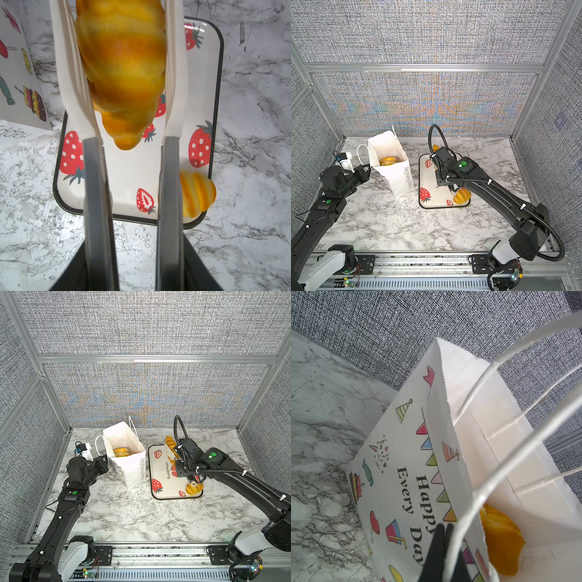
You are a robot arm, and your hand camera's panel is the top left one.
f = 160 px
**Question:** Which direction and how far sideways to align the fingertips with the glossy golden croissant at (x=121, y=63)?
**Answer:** Left 0.8 cm

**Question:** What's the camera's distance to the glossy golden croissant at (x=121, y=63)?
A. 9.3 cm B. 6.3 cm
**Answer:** A

